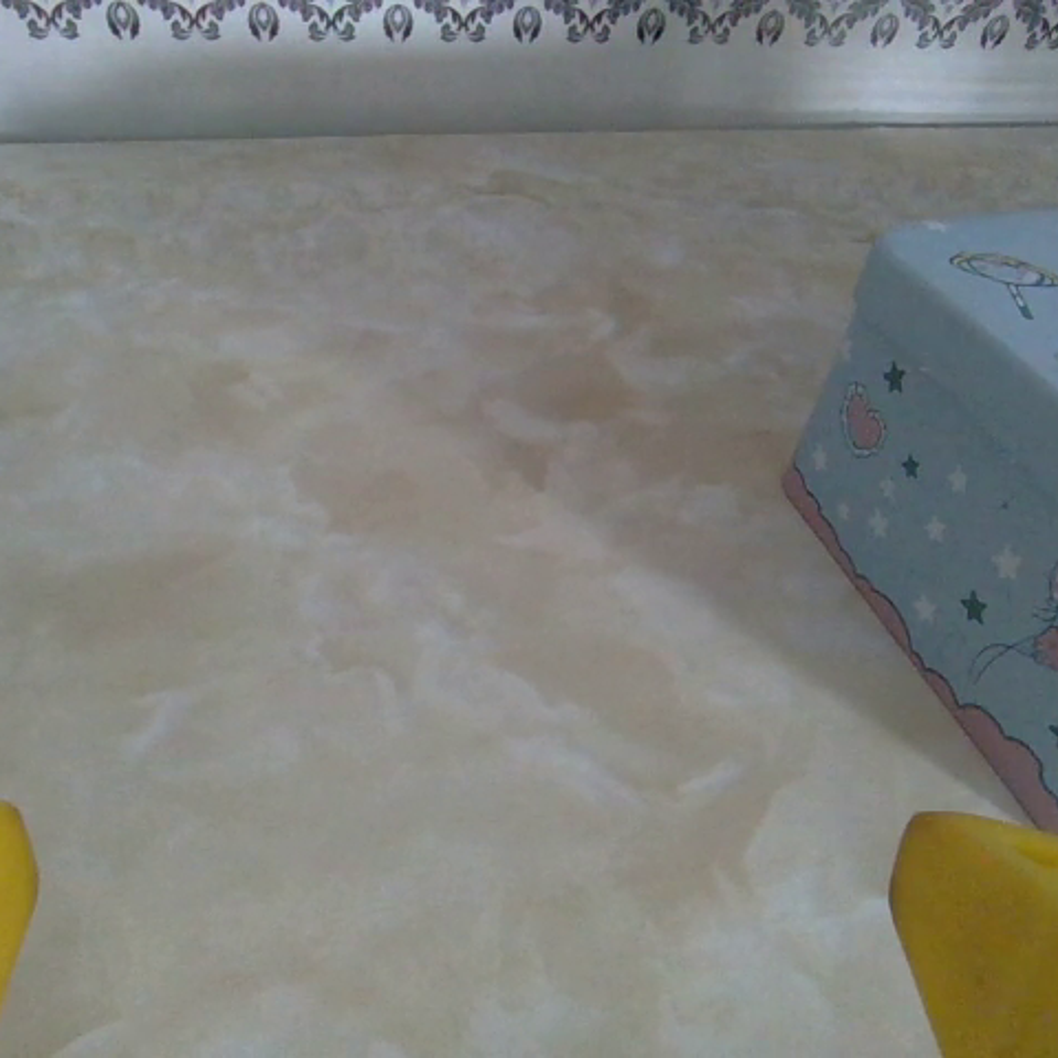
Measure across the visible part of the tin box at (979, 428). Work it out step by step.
Physical size ~ 12.2 cm
Endpoints: (979, 219), (979, 750)
Apparent size = 750 - 219 = 531 px
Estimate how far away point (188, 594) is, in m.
0.210
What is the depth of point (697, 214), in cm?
36.4
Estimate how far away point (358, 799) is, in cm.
17.6
